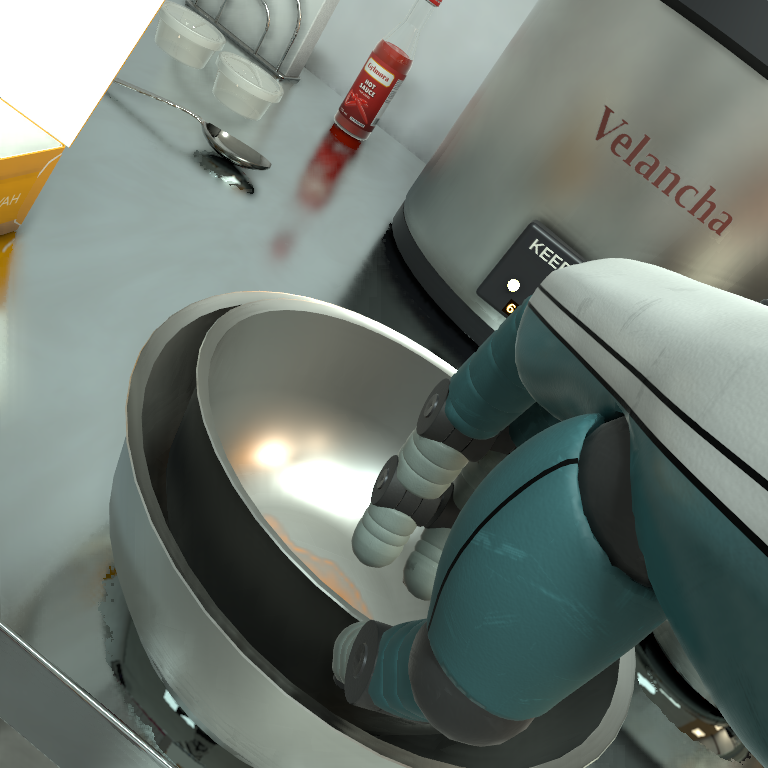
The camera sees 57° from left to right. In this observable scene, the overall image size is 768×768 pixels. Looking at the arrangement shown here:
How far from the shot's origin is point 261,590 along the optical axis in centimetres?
18.5

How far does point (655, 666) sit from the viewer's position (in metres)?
0.392

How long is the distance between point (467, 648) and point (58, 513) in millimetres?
196

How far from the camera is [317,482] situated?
1.057 ft

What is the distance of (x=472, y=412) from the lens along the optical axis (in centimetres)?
16.0

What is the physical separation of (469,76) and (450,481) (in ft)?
2.805

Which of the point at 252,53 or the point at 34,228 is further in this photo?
the point at 252,53

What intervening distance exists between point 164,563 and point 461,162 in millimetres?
478

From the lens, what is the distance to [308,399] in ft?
1.031

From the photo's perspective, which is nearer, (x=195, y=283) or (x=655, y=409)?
(x=655, y=409)

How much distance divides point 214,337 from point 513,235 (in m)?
0.360

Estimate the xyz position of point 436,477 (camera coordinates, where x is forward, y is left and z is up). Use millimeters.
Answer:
(174, -13, -23)

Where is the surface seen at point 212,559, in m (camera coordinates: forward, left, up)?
(0.196, 0.048, -0.049)

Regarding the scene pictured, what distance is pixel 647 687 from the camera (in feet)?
1.227

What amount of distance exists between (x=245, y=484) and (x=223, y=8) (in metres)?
0.723

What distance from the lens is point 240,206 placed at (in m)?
0.517

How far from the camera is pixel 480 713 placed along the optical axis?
0.107 metres

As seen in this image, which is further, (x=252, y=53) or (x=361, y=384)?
(x=252, y=53)

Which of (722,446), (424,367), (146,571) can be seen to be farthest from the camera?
(424,367)

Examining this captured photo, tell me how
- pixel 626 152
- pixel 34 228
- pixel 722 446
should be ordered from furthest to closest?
1. pixel 626 152
2. pixel 34 228
3. pixel 722 446

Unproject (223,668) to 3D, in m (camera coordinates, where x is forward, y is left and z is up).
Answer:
(0.170, 0.039, -0.069)

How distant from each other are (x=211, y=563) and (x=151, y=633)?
23 millimetres

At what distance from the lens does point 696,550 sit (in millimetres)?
67
